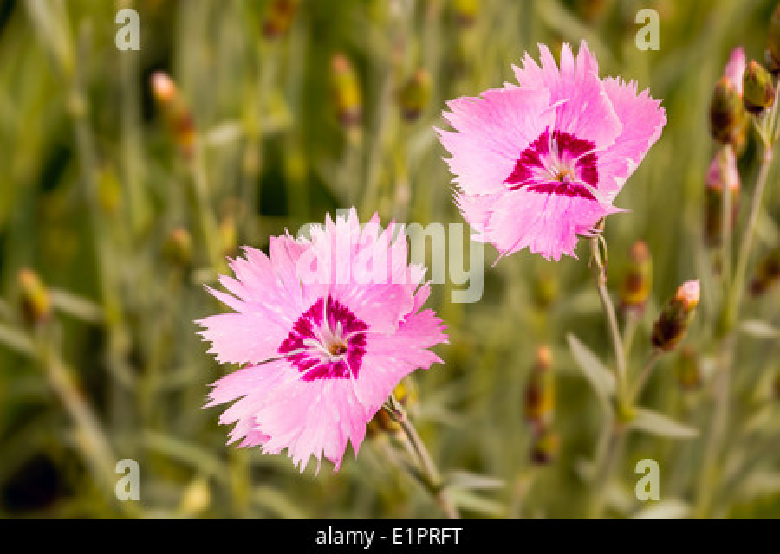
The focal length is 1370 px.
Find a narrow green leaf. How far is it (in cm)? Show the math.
Location: (593, 371)
Edges: (571, 334), (611, 407)
Size in the image = √((611 − 571)² + (407 − 334)²) = 83 px
Physical size ≈ 1.3 cm
Distance = focal length × physical size ÷ size in the image = 1370 × 1.3 ÷ 83 = 21.5 cm
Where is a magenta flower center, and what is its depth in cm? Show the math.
Location: (326, 341)
Edges: (295, 366), (357, 319)
Size in the image = √((357 − 295)² + (366 − 319)²) = 78 px
Physical size ≈ 1.0 cm
Distance = focal length × physical size ÷ size in the image = 1370 × 1.0 ÷ 78 = 17.6 cm
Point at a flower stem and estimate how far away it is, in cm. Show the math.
Location: (747, 241)
Edges: (727, 329), (770, 142)
Size in the image = √((770 − 727)² + (329 − 142)²) = 192 px
Physical size ≈ 3.1 cm
Distance = focal length × physical size ÷ size in the image = 1370 × 3.1 ÷ 192 = 22.1 cm
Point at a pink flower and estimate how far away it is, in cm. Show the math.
Location: (319, 338)
Edges: (240, 445), (396, 227)
Size in the image = √((396 − 240)² + (445 − 227)²) = 268 px
Physical size ≈ 3.5 cm
Distance = focal length × physical size ÷ size in the image = 1370 × 3.5 ÷ 268 = 17.9 cm
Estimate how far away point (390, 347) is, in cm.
17.5
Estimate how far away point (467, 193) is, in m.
0.179
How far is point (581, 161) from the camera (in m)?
0.181
